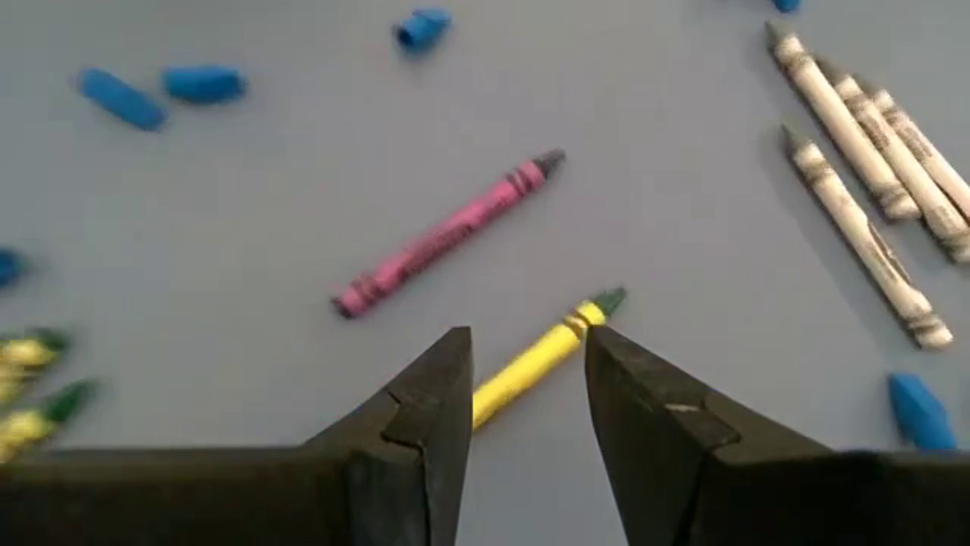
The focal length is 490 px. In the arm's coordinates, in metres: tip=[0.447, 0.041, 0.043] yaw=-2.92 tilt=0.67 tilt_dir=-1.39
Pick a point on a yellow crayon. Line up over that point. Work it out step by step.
Yellow crayon: pixel (534, 361)
Going straight down, the gripper lands at: (517, 374)
Gap right in the picture ≈ 0.005 m
Gap up in the picture ≈ 0.004 m
Picture right, in the arm's axes = (cos(yaw), sin(yaw)) = (cos(-2.92), sin(-2.92)) = (-0.976, -0.220)
Picture up, in the arm's axes = (-sin(yaw), cos(yaw)) = (0.220, -0.976)
Move = gap right * picture right + gap up * picture up = 0.005 * (-0.976, -0.220) + 0.004 * (0.220, -0.976) = (-0.004, -0.005) m
Target = tip + move = (0.447, 0.041) + (-0.004, -0.005) = (0.443, 0.036) m
Distance to move = sqrt((-0.004)^2 + (-0.005)^2) = 0.006 m
Lined up before the move (within 0.02 m)? 0.006 < 0.02, so yes
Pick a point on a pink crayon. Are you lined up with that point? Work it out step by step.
Pink crayon: pixel (444, 235)
Going straight down, the gripper lands at: (517, 374)
Gap right in the picture ≈ -0.022 m
Gap up in the picture ≈ 0.043 m
Picture right, in the arm's axes = (cos(yaw), sin(yaw)) = (cos(-2.92), sin(-2.92)) = (-0.976, -0.220)
Picture up, in the arm's axes = (-sin(yaw), cos(yaw)) = (0.220, -0.976)
Move = gap right * picture right + gap up * picture up = -0.022 * (-0.976, -0.220) + 0.043 * (0.220, -0.976) = (0.031, -0.037) m
Target = tip + move = (0.447, 0.041) + (0.031, -0.037) = (0.478, 0.004) m
Distance to move = sqrt(0.031^2 + (-0.037)^2) = 0.048 m
Lined up (within 0.02 m)? 0.048 >= 0.02, so no
